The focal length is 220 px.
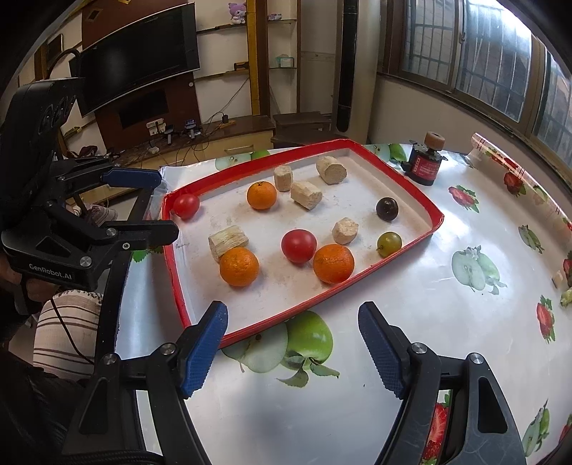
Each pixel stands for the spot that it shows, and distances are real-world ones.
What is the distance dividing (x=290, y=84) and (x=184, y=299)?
212.2 cm

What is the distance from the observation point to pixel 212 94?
1.56 metres

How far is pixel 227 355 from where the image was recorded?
16.0cm

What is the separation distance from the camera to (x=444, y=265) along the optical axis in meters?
0.21

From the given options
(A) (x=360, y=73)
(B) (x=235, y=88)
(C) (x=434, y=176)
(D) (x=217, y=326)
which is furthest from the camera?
(B) (x=235, y=88)

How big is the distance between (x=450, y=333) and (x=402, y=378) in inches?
6.17

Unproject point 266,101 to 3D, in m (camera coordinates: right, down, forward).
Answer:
(-0.230, -1.329, 1.697)

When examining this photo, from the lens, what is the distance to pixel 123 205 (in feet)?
4.95

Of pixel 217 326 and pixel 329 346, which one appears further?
pixel 329 346

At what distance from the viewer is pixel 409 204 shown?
269 millimetres

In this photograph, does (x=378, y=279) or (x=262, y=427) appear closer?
(x=262, y=427)

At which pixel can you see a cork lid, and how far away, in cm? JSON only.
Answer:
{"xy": [434, 141], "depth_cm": 26.7}

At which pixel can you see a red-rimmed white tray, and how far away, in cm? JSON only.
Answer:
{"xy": [407, 186], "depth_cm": 26.5}

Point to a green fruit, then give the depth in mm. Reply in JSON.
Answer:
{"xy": [389, 244], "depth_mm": 207}

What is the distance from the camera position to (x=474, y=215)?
0.904ft

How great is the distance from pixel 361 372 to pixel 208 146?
178.6 centimetres

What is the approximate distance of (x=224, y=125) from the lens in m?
1.66

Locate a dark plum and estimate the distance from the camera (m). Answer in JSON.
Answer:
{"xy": [386, 208], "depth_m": 0.241}

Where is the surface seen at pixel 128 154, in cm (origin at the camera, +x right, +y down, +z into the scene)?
(-150.9, -85.2, 149.2)

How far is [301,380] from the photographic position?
0.15m

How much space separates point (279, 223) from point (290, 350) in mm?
140
